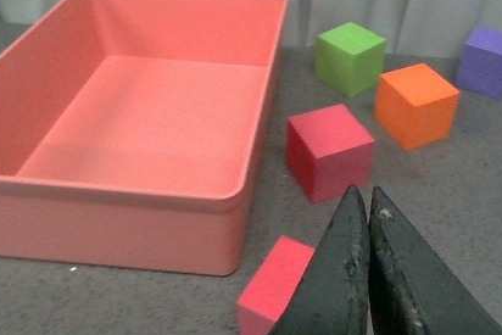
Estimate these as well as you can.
| distance from camera to the block at (x=417, y=101) | 19.1 inches. |
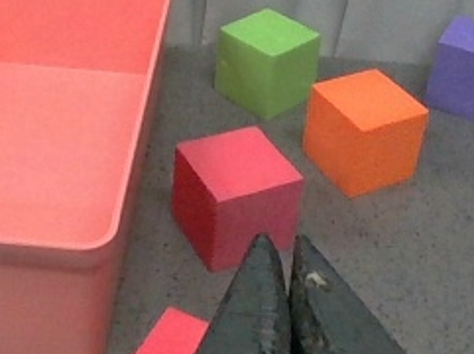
| distance from camera to the block at (x=366, y=126) | 20.8 inches. |
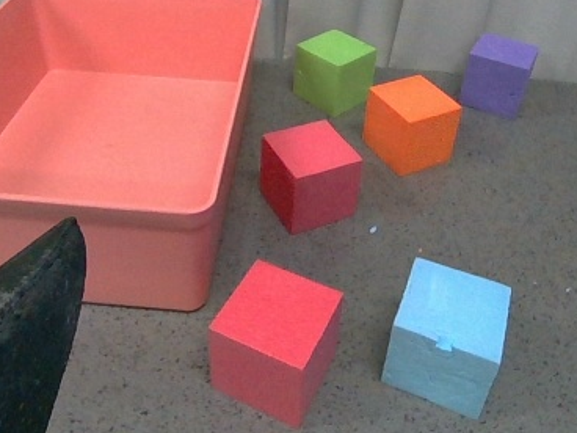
| distance from camera to the block at (x=273, y=334) | 13.6 inches. |
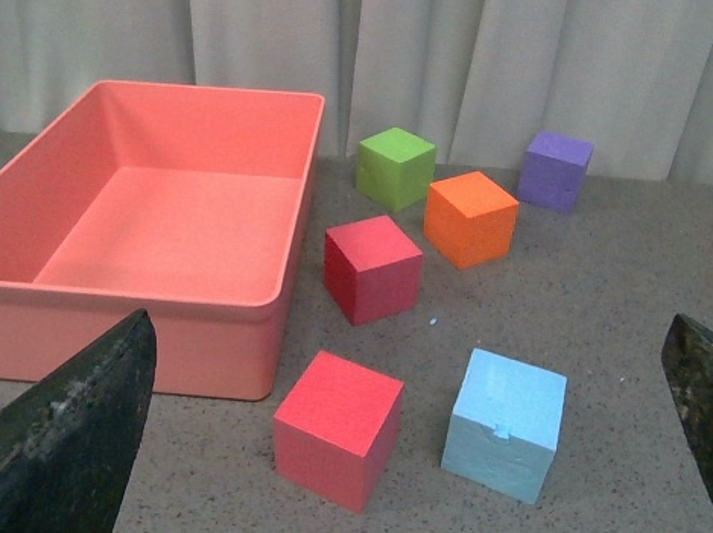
| distance from camera to the block at (x=338, y=419) | 13.7 inches. |
